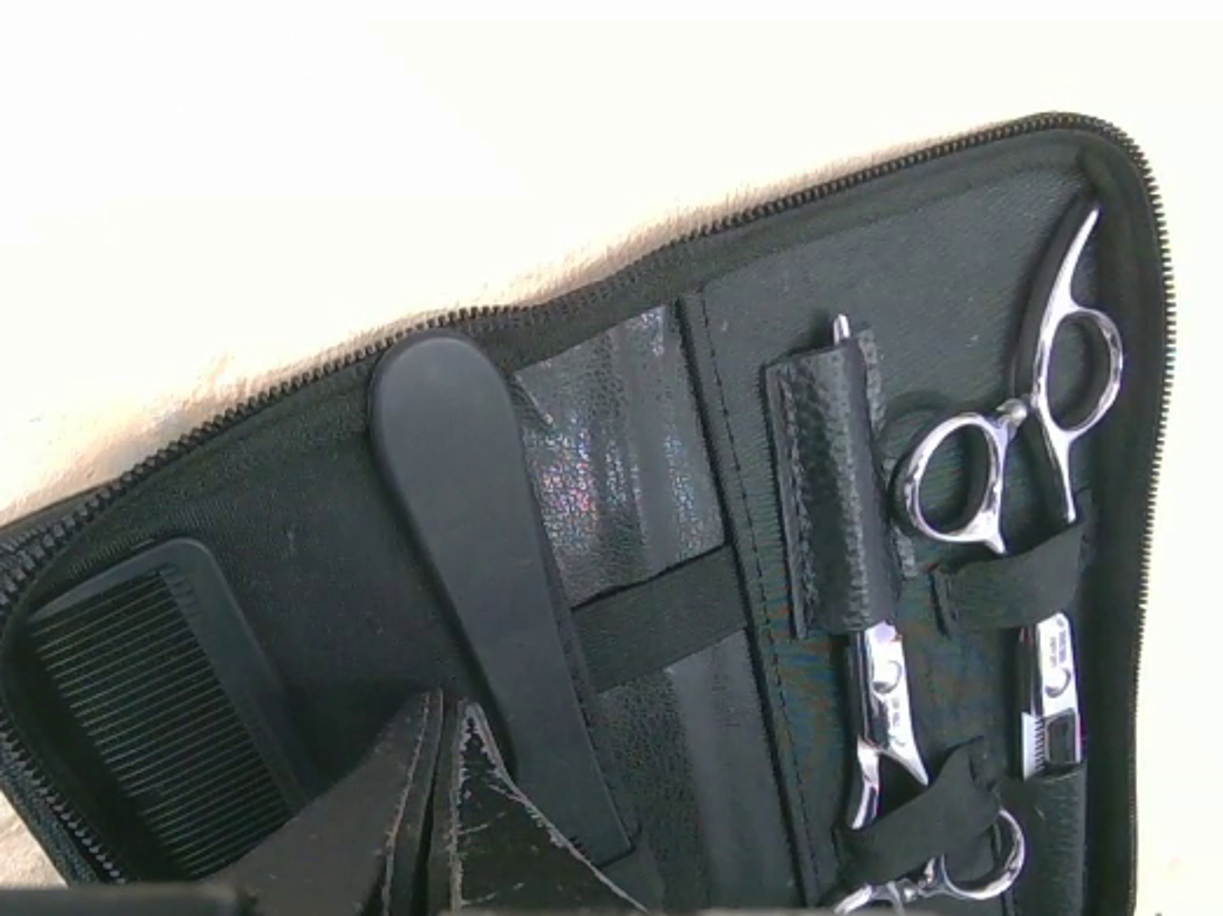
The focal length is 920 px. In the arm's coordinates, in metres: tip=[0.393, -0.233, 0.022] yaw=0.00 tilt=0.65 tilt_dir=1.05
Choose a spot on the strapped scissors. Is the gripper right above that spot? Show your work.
Strapped scissors: at (1053, 727)
Going straight down, the gripper lands at: (433, 708)
Offset right in the picture ≈ 0.142 m
Offset up in the picture ≈ -0.025 m
Picture right, in the arm's axes = (cos(yaw), sin(yaw)) = (cos(0.00), sin(0.00)) = (1.000, 0.000)
Picture up, in the arm's axes = (-sin(yaw), cos(yaw)) = (0.000, 1.000)
Move = offset right · picture right + offset up · picture up = 0.142 · (1.000, 0.000) + (-0.025) · (0.000, 1.000) = (0.142, -0.025) m
Goal = tip + move = (0.393, -0.233) + (0.142, -0.025) = (0.535, -0.258) m
Length of the move = √(0.142² + (-0.025)²) = 0.144 m
Lined up (within 0.02 m)? 0.144 ≥ 0.02, so no
